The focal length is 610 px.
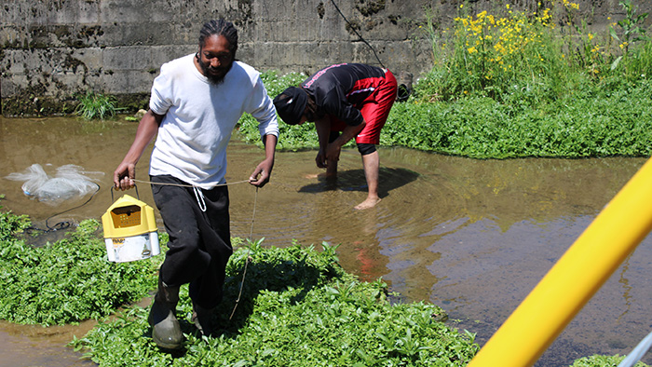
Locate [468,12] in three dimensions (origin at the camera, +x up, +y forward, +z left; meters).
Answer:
(2.97, 10.59, -2.47)

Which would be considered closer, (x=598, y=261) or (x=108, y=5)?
(x=598, y=261)

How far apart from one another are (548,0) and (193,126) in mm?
8930

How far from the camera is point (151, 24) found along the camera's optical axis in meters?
10.5

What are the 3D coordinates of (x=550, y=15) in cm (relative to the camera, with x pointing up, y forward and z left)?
(292, 1059, -390)

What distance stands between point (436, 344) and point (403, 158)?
497 cm

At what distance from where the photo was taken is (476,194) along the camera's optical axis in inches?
264

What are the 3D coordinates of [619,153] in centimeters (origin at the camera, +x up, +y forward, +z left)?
(40, 801, -386)

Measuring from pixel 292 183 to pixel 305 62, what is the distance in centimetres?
422

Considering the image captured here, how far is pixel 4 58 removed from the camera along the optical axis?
10367mm

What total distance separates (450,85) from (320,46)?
7.76ft

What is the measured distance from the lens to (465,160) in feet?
26.2

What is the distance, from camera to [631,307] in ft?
13.4

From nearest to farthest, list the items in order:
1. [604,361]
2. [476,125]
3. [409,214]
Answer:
[604,361] → [409,214] → [476,125]

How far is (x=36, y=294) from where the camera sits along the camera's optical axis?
161 inches

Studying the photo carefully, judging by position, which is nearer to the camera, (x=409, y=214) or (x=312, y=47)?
(x=409, y=214)

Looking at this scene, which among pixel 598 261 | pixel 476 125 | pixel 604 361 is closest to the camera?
pixel 598 261

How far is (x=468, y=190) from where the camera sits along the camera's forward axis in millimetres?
6836

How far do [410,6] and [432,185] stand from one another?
470 centimetres

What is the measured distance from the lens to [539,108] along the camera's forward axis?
9.26 metres

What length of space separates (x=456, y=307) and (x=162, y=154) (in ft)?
7.22

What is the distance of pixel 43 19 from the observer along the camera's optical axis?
1034 cm

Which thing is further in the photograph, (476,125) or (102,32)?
(102,32)
